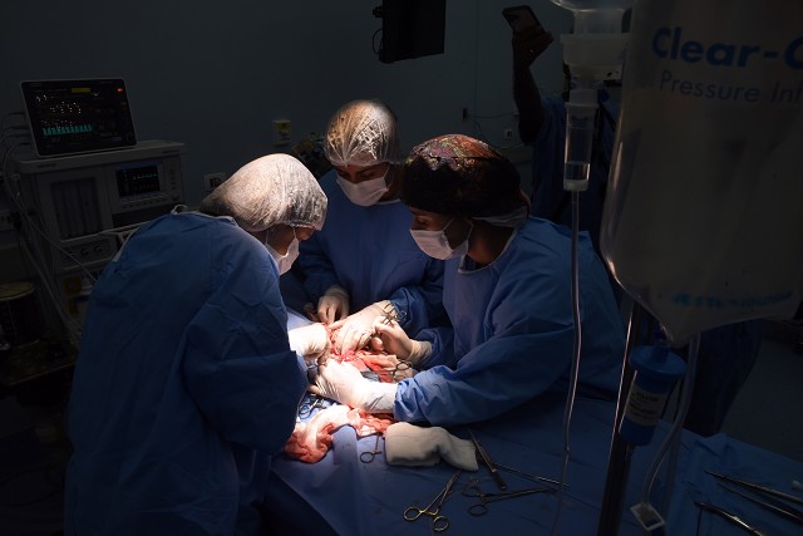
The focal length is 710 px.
### please estimate depth for the scissors @ [493, 497]
Use a full sentence.
The z-distance from the camera to the scissors @ [493, 497] is 1.22 m.

### What distance separates the surgeon in blue scrub @ [488, 300] from the surgical face mask @ [439, 242]? Use a full sentence.
As the crow flies, the surgeon in blue scrub @ [488, 300] to the surgical face mask @ [439, 242] is 0.16 m.

### Tell me which of the spot at [303, 451] and the surgeon in blue scrub @ [488, 300] sits nearer to the lens. Use a full sentence.
Of the spot at [303, 451] and the surgeon in blue scrub @ [488, 300], nearest the camera position is the spot at [303, 451].

### depth of the surgical face mask @ [439, 242]
Use a full sentence.
The distance from the camera to the surgical face mask @ [439, 242] is 1.54 m.

### Judge whether the white surgical cap @ [270, 195] lies more than 0.6 m away from the camera. (Y/N)
Y

### How far is the spot at [674, 98] from me, looking through this camera? Use a full sentence.
The distance from the camera to the spot at [674, 98] is 0.74 m.

### distance camera the spot at [758, 88]
Use a full sentence.
Relative to the camera, the spot at [758, 88] sits at a depth of 0.72 m.

